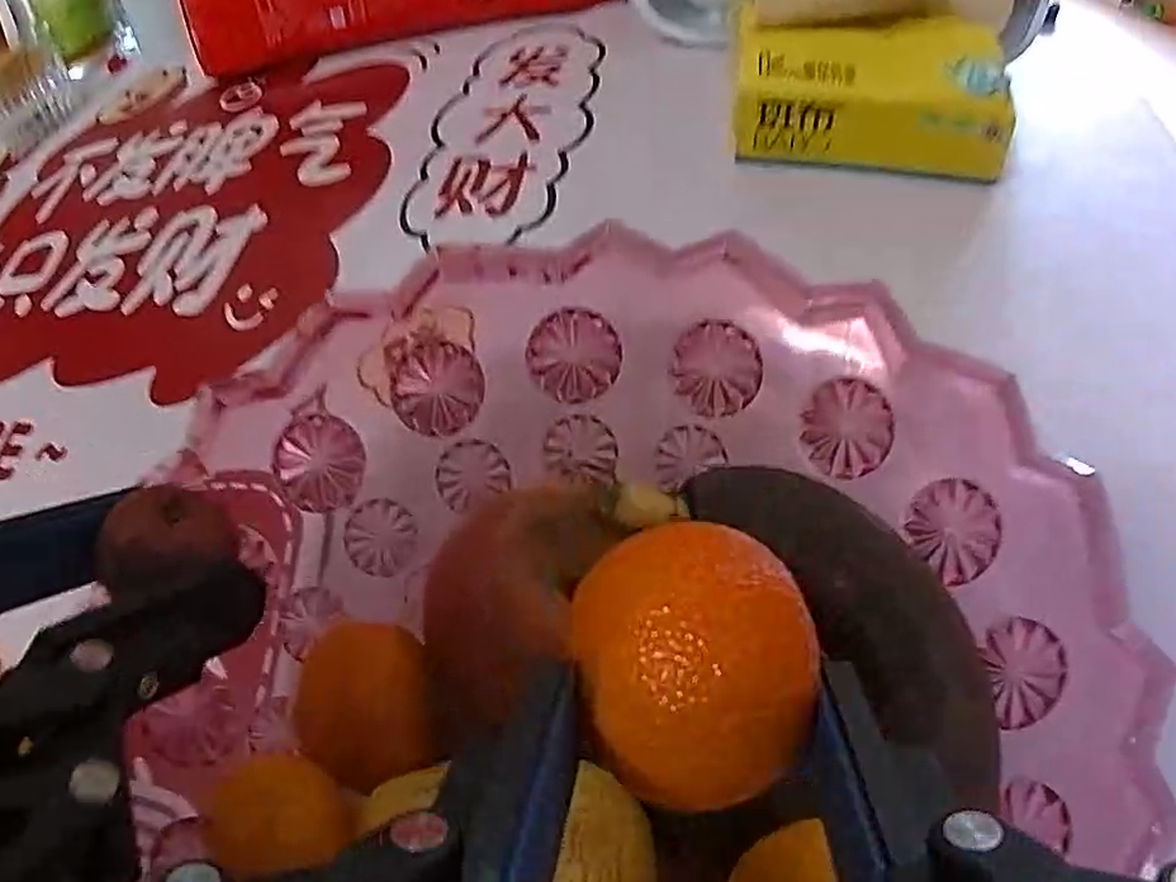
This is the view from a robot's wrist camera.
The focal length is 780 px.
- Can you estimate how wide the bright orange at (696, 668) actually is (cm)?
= 3.5
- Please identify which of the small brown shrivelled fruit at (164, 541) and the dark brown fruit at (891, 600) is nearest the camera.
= small brown shrivelled fruit
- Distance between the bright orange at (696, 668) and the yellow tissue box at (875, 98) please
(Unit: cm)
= 29.6
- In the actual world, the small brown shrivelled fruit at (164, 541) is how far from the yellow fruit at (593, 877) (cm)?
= 11.1
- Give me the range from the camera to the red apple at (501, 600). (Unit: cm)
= 17.4
